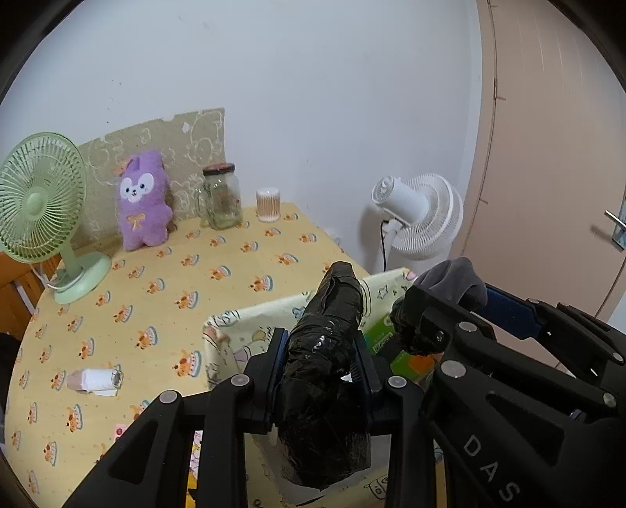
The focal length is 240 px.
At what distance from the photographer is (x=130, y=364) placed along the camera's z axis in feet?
0.707

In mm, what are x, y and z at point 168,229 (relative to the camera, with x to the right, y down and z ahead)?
(-363, -107, 510)

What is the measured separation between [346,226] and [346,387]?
760 mm

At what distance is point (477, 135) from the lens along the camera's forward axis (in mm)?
772

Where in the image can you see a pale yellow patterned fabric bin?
(250, 313)

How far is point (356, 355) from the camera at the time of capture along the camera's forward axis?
0.296 ft

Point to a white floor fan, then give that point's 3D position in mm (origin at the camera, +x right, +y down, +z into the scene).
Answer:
[419, 215], at (300, -167, 643)

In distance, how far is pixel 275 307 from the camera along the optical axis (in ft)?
0.595

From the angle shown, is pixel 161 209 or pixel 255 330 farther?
pixel 161 209

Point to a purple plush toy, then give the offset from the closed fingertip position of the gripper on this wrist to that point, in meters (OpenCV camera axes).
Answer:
(143,199), offset (-0.363, -0.189, 0.265)

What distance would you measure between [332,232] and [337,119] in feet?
1.209

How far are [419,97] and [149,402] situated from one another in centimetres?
103.1

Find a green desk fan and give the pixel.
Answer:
(39,211)

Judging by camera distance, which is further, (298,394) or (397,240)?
(397,240)

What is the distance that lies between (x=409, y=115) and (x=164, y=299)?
0.878 m

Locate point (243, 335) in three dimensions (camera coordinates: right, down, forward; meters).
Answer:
(-0.057, 0.050, 0.179)

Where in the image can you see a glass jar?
(221, 201)

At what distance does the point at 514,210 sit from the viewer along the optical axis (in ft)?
2.394

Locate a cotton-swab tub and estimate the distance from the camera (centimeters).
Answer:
[268, 205], 52.4 centimeters

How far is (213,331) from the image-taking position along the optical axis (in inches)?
6.21

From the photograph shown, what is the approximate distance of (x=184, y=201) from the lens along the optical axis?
531 mm

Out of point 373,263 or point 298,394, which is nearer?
point 298,394

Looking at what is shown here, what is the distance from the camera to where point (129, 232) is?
40.3 centimetres
